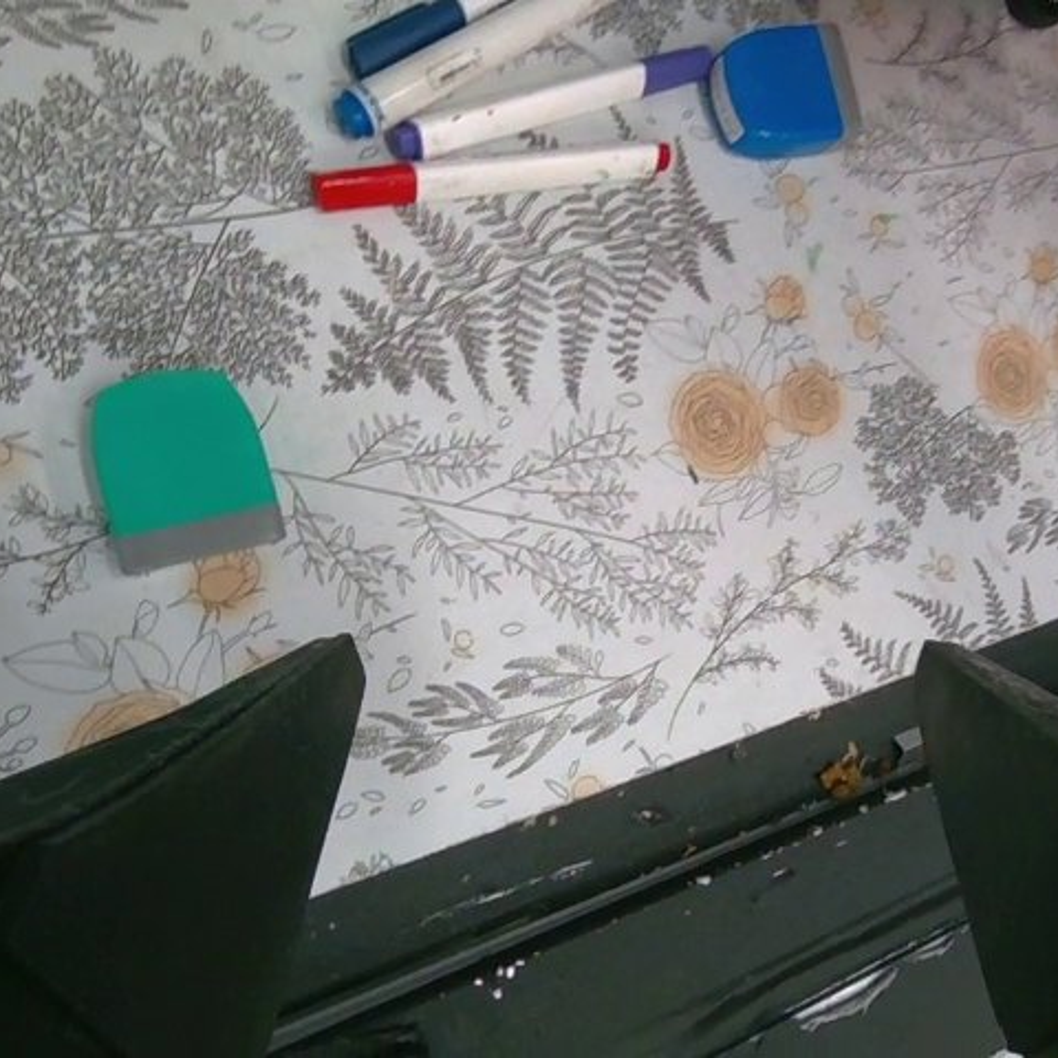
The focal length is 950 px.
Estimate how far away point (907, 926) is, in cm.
37.1
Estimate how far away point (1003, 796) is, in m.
0.113
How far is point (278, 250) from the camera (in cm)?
28.8
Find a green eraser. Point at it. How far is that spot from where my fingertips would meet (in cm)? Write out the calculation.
Where the fingertips would meet: at (634, 658), depth ≈ 14.9 cm
Green eraser: at (179, 457), depth ≈ 25.6 cm
Ahead = object depth − fingertip depth = 25.6 − 14.9 = 10.7 cm
Right of the fingertips ≈ -12.5 cm
Down from the fingertips ≈ -4.1 cm
Straight-line distance = √(ahead² + right² + down²) = √(10.7² + (-12.5)² + (-4.1)²) = 17.0 cm
